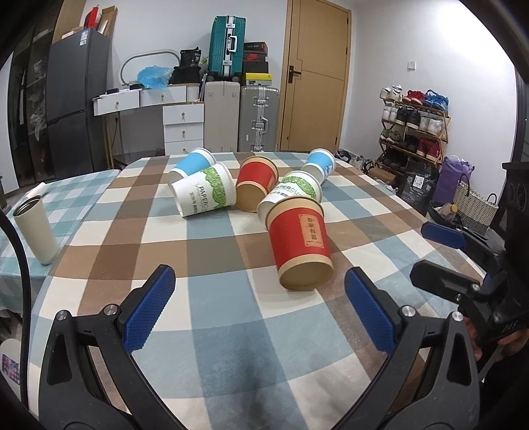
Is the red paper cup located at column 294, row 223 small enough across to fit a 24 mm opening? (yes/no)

No.

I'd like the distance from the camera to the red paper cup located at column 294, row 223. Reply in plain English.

Depth: 203 mm.

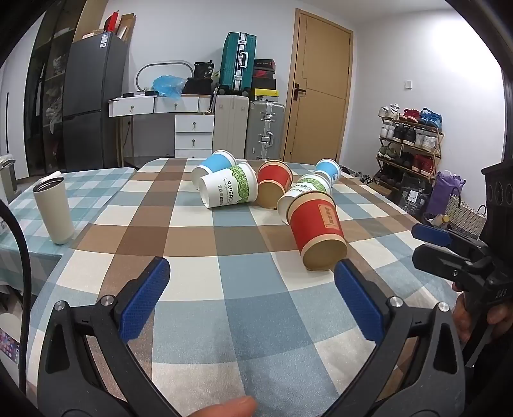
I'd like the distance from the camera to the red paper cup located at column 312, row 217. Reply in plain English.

Depth: 221 mm.

